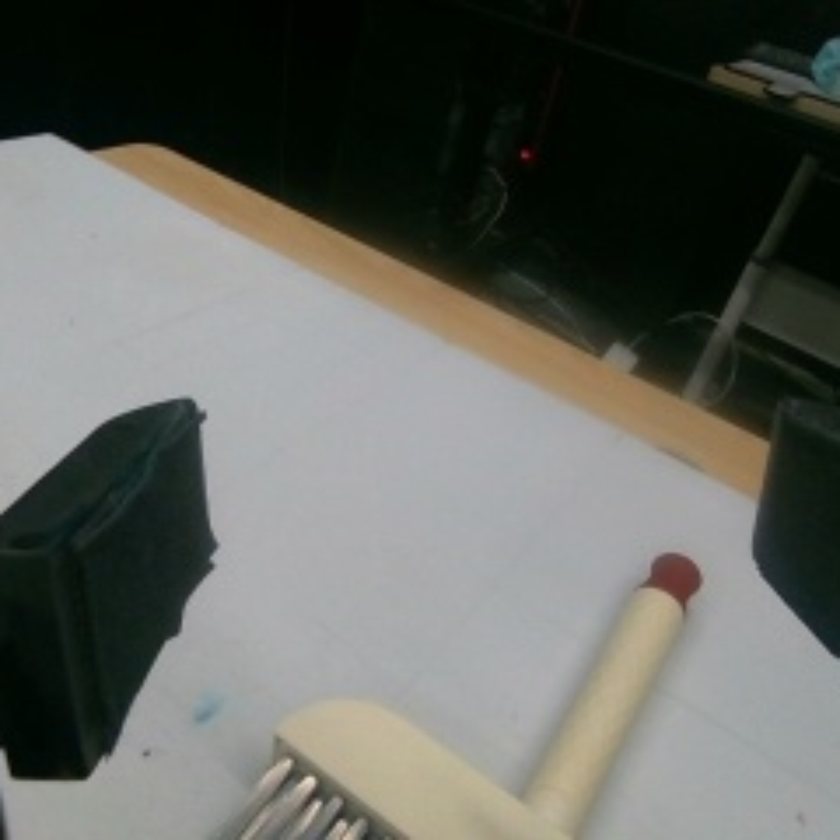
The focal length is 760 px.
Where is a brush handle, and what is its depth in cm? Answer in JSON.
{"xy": [565, 785], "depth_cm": 24.0}
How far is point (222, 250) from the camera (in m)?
0.512
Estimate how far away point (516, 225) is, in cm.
204.8
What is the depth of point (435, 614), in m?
0.305
